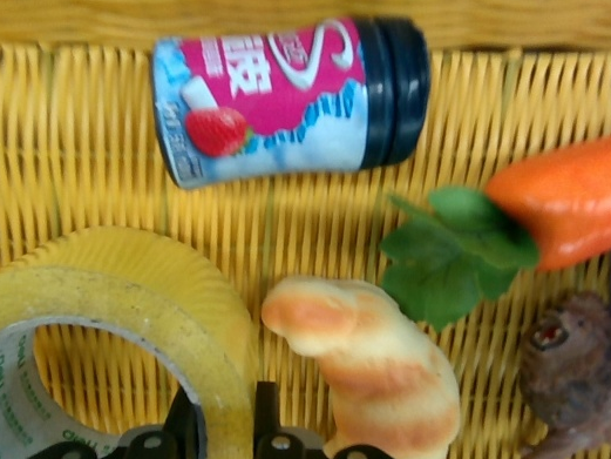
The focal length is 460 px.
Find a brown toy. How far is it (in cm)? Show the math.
Location: (575, 384)
Edges: (572, 296), (572, 453)
Apparent size = 453 - 296 = 157 px
True size ≈ 6.2 cm
Distance = focal length · true size / apparent size = 460 · 6.2 / 157 = 18.2 cm
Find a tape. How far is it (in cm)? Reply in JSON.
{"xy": [136, 284], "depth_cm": 12.6}
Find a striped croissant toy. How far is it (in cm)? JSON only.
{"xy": [392, 380], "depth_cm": 16.5}
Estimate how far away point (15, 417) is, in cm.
17.1
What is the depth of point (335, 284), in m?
0.18
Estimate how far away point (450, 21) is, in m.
0.15
